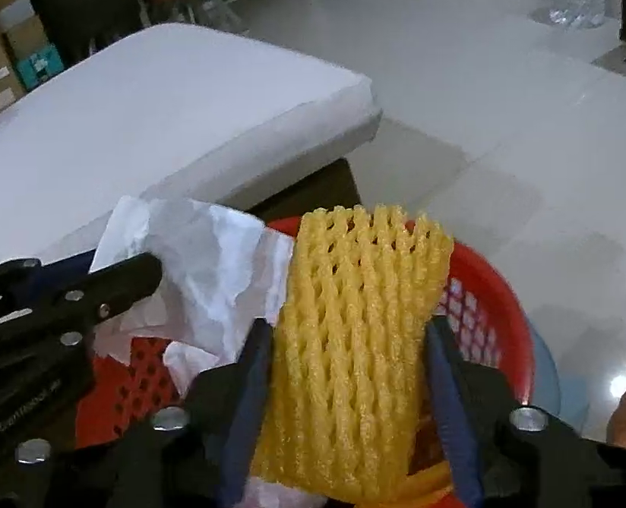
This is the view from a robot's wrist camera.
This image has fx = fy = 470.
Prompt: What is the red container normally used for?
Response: It is normally used for holding or collecting loose items.

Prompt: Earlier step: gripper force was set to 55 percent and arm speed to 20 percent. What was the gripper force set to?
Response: The gripper force was set to 55 percent.

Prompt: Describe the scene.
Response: A dark gripper holds a yellow mesh sleeve over a red perforated basket, with crumpled white tissue-like material beside it. A white padded surface is behind the basket, and the floor is pale and shiny. Some boxes are partly visible in the top left corner.

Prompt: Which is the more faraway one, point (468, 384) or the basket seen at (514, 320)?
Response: The basket seen at (514, 320)

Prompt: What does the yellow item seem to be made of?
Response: Soft plastic foam netting.

